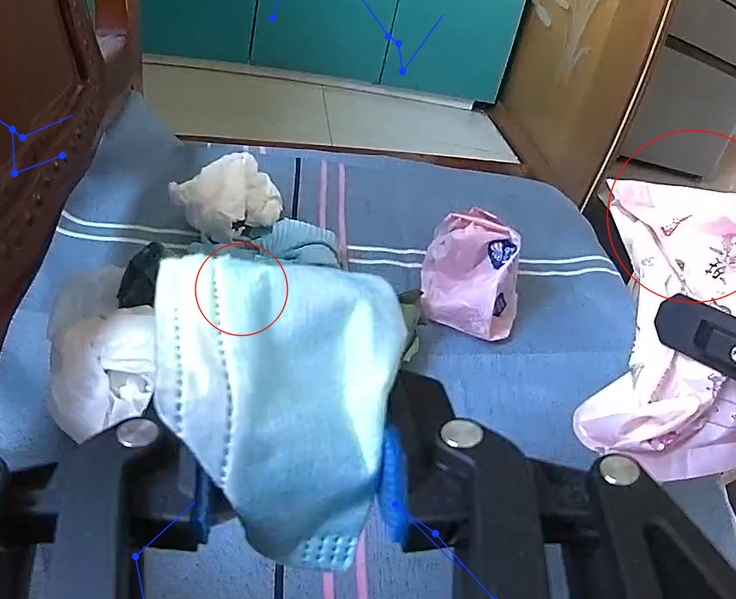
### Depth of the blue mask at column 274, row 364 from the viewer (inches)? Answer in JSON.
{"answer_in": 3.4}

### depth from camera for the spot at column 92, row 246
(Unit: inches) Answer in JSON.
{"answer_in": 12.0}

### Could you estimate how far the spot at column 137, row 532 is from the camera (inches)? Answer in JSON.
{"answer_in": 2.6}

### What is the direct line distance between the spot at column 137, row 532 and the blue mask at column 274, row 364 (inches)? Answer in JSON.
{"answer_in": 1.4}

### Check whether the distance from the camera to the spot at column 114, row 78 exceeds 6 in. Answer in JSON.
{"answer": true}

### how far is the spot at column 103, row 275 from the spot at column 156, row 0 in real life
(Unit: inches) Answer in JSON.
{"answer_in": 56.0}

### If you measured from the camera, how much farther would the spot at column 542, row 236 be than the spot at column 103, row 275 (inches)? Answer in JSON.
{"answer_in": 6.8}

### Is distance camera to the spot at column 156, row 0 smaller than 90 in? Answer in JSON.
{"answer": true}

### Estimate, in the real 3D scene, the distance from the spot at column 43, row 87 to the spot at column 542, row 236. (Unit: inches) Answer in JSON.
{"answer_in": 14.6}

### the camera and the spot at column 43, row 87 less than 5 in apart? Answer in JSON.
{"answer": false}

